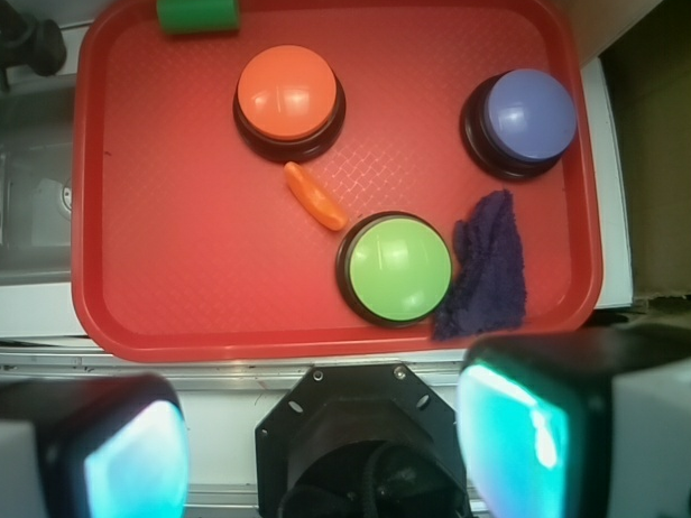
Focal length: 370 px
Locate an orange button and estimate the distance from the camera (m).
(x=286, y=96), 0.254 metres

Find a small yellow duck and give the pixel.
not in view

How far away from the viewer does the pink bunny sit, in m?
not in the image

